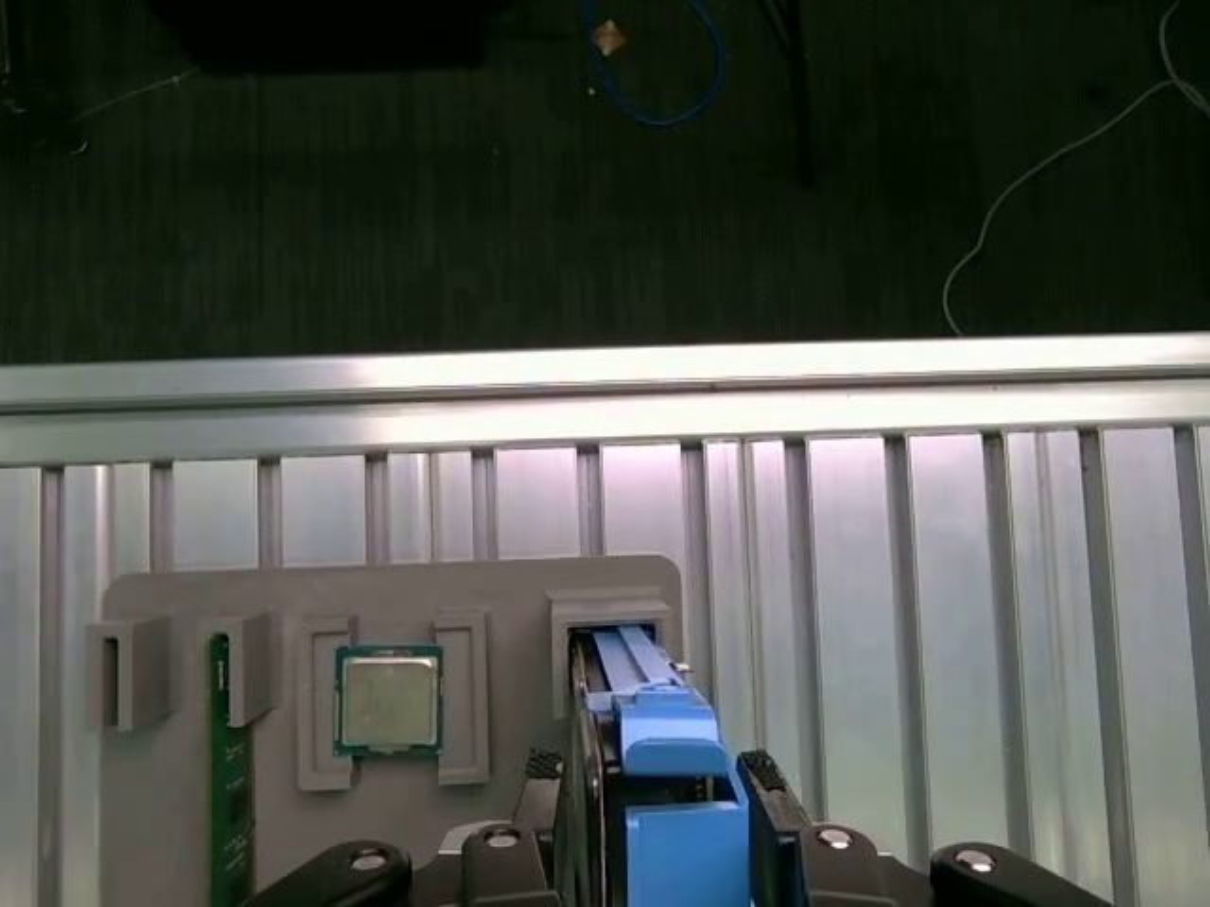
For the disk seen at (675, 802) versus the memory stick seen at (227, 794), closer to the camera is the disk.
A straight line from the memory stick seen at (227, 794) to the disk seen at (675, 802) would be 187 mm long.
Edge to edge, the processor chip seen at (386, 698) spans 36 mm.
